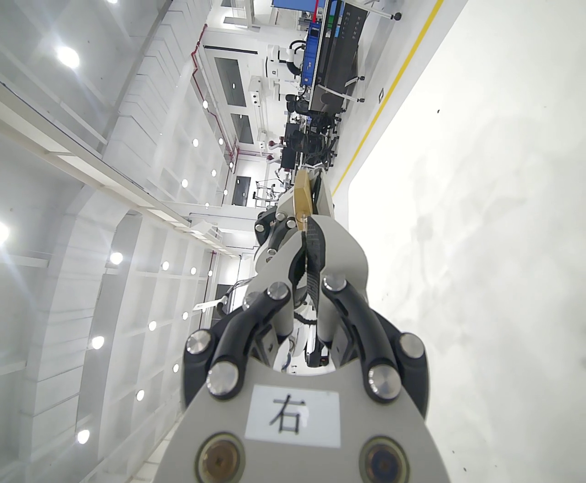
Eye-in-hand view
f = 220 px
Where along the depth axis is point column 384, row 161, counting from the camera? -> 0.451 m
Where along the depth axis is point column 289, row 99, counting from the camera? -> 3.833 m
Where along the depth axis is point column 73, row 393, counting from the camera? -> 2.562 m
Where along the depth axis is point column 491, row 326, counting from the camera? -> 0.193 m
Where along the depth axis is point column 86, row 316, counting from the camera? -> 2.797 m
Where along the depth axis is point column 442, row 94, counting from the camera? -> 0.283 m
